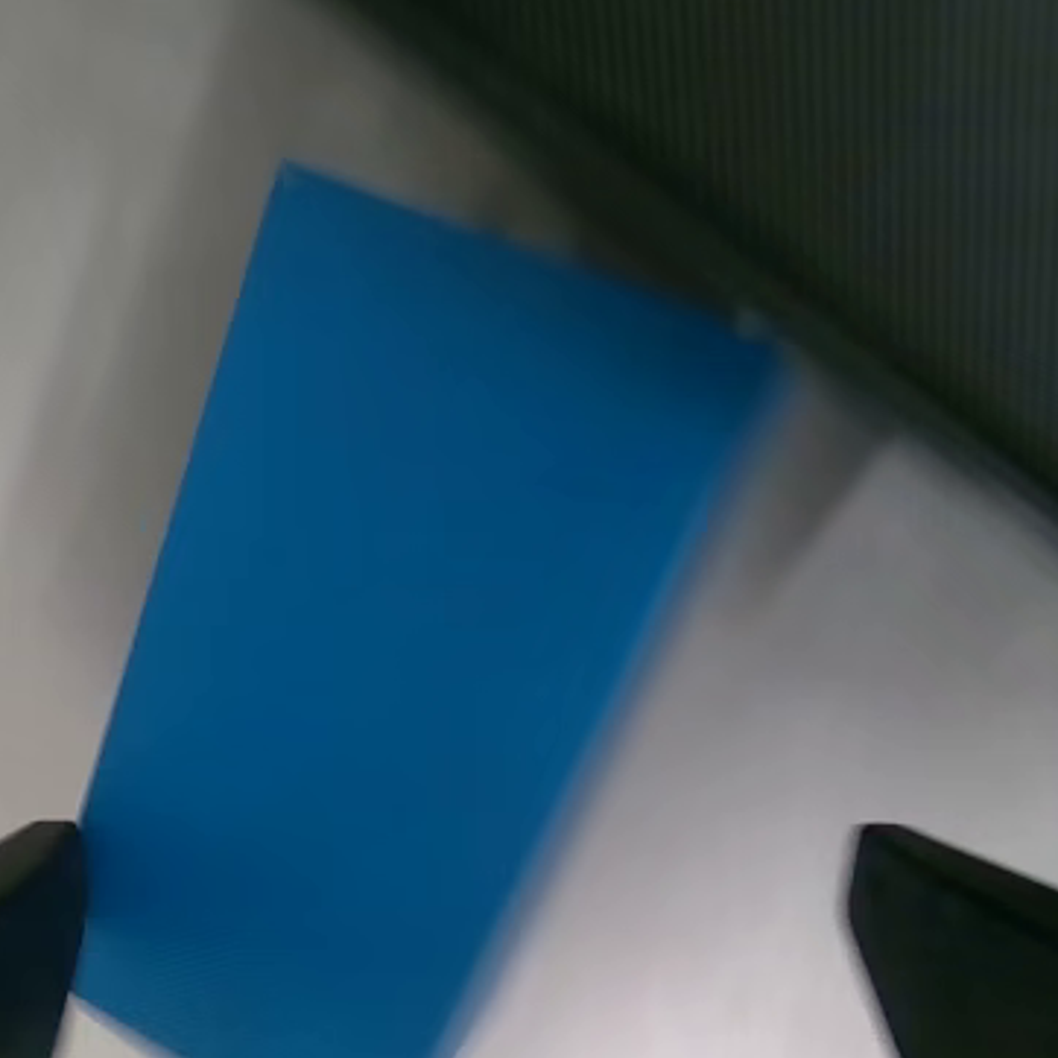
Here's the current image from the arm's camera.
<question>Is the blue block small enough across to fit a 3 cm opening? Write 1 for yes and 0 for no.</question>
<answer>0</answer>
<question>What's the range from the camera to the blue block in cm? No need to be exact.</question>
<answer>10 cm</answer>
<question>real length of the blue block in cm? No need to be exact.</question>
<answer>8 cm</answer>
